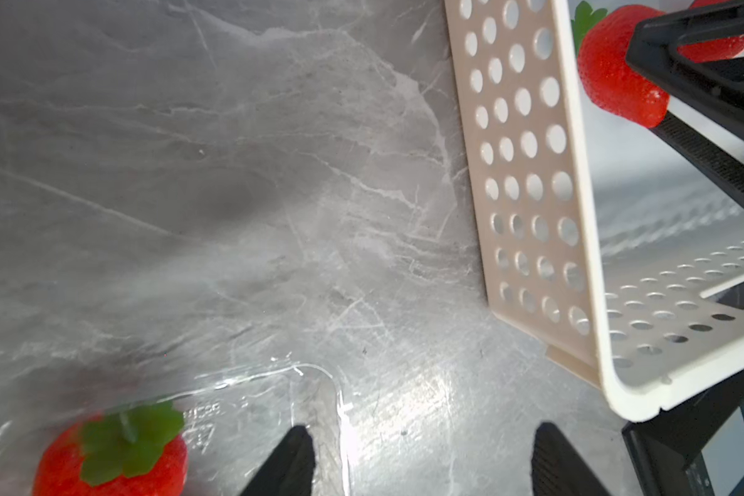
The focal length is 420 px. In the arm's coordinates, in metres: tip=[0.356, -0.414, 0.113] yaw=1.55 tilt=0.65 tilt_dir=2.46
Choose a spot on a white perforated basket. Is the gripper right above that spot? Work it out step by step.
White perforated basket: at (616, 239)
Where the gripper would land: (336, 342)
Gap right in the image ≈ 0.161 m
Gap up in the image ≈ 0.037 m
Image right, in the arm's axes = (cos(yaw), sin(yaw)) = (cos(1.55), sin(1.55)) = (0.021, 1.000)
Image up, in the arm's axes = (-sin(yaw), cos(yaw)) = (-1.000, 0.021)
Move = gap right × image right + gap up × image up = 0.161 × (0.021, 1.000) + 0.037 × (-1.000, 0.021) = (-0.034, 0.162) m
New position = tip + move = (0.356, -0.414) + (-0.034, 0.162) = (0.322, -0.252) m
Length of the move = √((-0.034)² + 0.162²) = 0.166 m
Lined up (within 0.02 m)? 0.166 ≥ 0.02, so no
